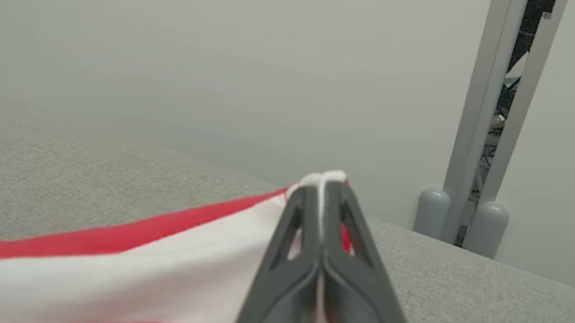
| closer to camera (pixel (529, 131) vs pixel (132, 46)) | pixel (529, 131) |
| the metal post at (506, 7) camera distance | 46 cm |
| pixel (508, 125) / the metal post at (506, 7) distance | 13 cm |
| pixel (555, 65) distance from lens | 46 cm |
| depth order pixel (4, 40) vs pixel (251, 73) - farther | pixel (4, 40) |
